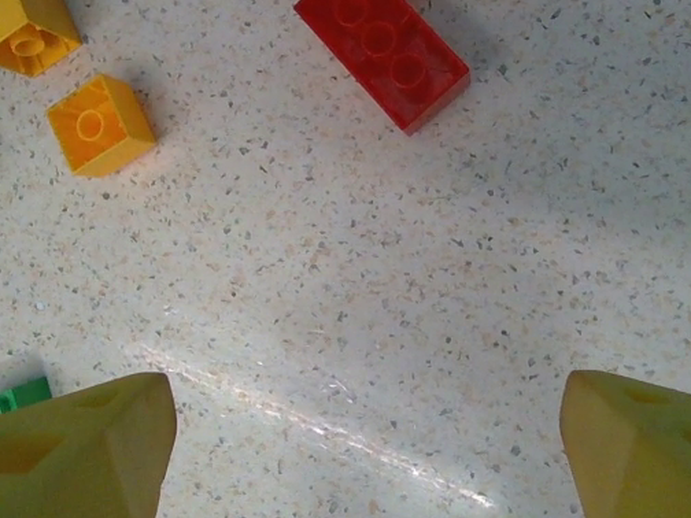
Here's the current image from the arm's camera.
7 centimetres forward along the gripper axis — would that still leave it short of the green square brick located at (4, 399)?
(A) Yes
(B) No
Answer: (A) Yes
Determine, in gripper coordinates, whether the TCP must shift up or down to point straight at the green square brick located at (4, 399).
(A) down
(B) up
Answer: (A) down
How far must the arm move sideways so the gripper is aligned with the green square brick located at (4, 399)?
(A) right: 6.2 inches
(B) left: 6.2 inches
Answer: (B) left: 6.2 inches
